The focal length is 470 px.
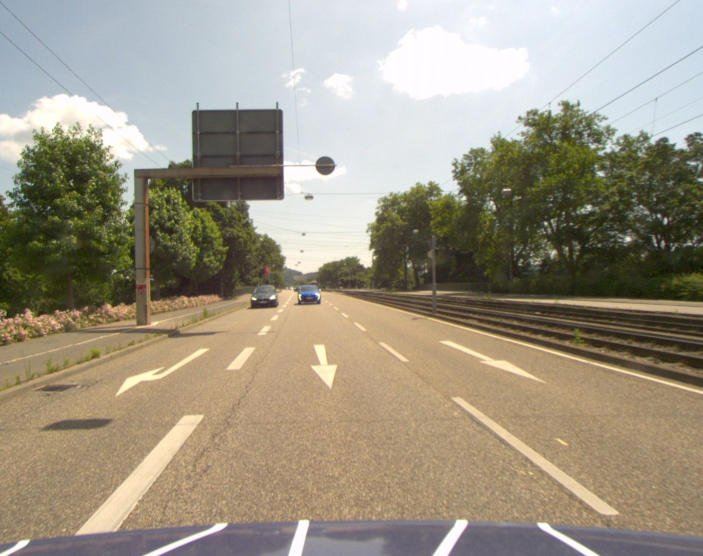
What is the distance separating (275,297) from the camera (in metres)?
31.5

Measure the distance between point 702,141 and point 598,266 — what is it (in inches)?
434

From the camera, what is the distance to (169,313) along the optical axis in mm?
24641

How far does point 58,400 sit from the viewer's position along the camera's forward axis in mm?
6926

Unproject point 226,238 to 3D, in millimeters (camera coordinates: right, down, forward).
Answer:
(-12672, -3878, 45428)

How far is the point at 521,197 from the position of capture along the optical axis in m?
50.2

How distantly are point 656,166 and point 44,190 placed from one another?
39.1 meters

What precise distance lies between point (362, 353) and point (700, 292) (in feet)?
87.0

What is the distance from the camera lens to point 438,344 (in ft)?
39.3

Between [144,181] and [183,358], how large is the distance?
903 centimetres

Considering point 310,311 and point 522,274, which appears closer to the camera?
point 310,311

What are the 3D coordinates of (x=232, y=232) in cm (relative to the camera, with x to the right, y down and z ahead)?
(-1214, -450, 4566)

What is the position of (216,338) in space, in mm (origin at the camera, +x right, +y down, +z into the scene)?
(-4470, 1953, 14660)

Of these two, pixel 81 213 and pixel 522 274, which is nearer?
pixel 81 213

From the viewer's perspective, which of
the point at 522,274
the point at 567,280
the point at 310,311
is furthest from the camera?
the point at 522,274

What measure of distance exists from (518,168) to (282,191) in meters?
31.0

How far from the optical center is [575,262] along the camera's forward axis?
1800 inches

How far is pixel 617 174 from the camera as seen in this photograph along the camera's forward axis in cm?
3909

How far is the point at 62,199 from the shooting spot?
16.4 meters

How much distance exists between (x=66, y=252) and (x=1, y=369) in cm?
883

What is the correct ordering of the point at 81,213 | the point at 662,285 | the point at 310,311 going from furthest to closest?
the point at 662,285, the point at 310,311, the point at 81,213

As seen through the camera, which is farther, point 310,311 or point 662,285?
point 662,285

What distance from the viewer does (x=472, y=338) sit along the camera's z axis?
43.3 ft
